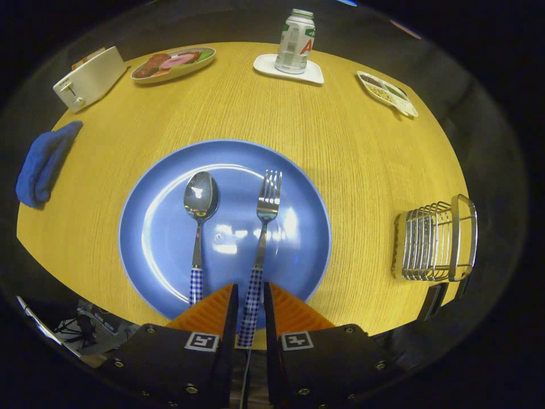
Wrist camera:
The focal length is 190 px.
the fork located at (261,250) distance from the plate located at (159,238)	4.0 in.
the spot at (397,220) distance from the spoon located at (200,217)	9.6 in.
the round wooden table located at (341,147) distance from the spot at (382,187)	3.3 in.
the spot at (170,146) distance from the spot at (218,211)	4.7 in.
